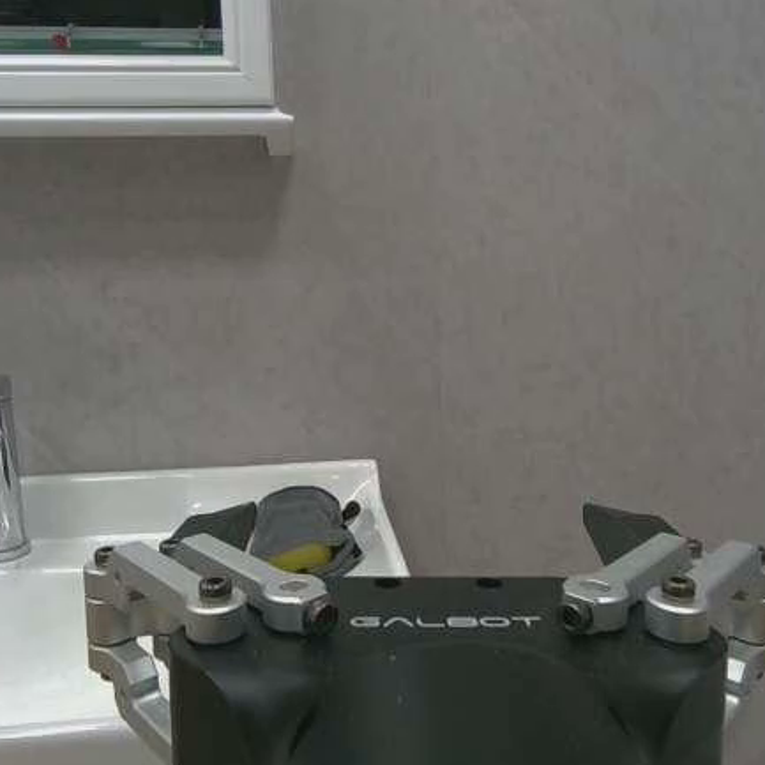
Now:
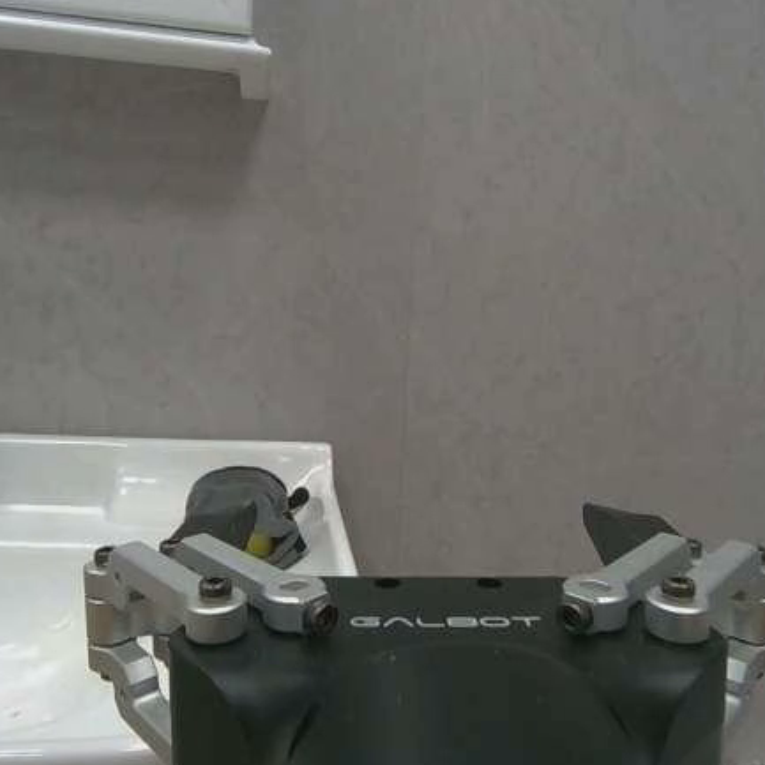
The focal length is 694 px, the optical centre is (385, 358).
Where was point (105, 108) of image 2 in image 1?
[151, 178]
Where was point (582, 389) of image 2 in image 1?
[603, 390]
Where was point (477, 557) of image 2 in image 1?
[519, 553]
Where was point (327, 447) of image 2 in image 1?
[373, 463]
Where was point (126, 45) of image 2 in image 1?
[167, 126]
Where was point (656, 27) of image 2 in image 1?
[642, 49]
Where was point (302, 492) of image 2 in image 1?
[354, 505]
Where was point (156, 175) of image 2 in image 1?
[200, 233]
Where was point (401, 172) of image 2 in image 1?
[418, 207]
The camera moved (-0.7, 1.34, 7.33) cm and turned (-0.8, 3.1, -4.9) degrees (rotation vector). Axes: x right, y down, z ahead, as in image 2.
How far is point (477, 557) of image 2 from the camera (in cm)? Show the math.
In image 1: (519, 553)
Lens distortion: small
With the camera's turn undone = (519, 553) rotated by (0.8, -3.1, 4.9) degrees = (464, 550)
Parallax in x = 464 - 477 = -13 px
Pixels from centre = 464 - 385 = 79 px
Depth = (focal length * move right - pixels from centre * move ahead) / parallax = (694 * (-0.7) - 79 * 7.33) / (-13) = (-485.8 - 579.07) / (-13) = -1064.87 / (-13) = 81.9 cm
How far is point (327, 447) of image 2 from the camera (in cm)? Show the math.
In image 1: (373, 463)
Lens distortion: small
With the camera's turn undone = (373, 463) rotated by (0.8, -3.1, 4.9) degrees = (327, 450)
Parallax in y = 450 - 447 = 3 px, too small to triangulate
Estimated depth: about 73.2 cm
